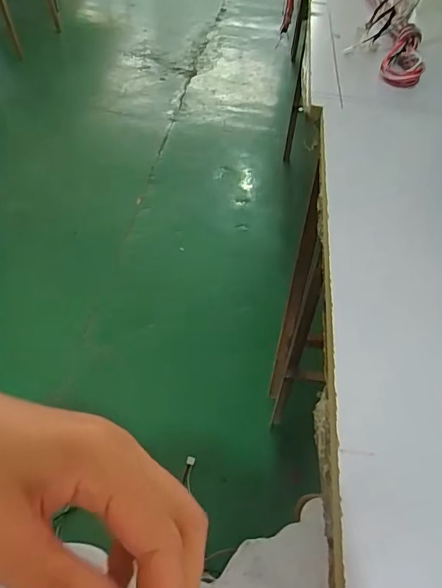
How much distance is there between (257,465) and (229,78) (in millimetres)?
2048

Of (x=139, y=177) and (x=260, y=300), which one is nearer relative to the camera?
(x=260, y=300)

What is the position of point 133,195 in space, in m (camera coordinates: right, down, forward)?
(-0.334, -0.374, 1.768)

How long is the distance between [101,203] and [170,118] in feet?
2.245

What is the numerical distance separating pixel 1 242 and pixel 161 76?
1.371 m

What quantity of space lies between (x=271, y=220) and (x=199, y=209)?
0.916 feet

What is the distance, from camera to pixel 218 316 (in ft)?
4.847

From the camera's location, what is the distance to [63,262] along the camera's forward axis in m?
1.634

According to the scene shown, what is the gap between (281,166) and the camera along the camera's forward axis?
1.921 meters

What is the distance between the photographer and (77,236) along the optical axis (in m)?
1.653

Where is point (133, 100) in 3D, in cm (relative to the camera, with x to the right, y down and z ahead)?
(-44.3, -97.7, 233.5)

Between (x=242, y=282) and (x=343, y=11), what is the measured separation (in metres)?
0.840

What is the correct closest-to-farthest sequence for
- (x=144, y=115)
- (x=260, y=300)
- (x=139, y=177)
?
(x=260, y=300) < (x=139, y=177) < (x=144, y=115)

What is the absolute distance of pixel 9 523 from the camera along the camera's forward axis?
0.165 metres

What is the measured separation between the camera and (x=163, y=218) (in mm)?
1733

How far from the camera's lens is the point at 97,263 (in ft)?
5.366

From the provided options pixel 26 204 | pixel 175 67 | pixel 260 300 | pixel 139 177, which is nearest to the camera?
pixel 260 300

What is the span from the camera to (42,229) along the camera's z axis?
165.1cm

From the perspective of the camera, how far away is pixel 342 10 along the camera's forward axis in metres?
1.004

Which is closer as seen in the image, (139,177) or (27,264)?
(27,264)

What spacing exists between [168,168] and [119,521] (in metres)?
1.846

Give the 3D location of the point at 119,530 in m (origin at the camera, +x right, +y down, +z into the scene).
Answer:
(-0.038, 0.088, 0.176)
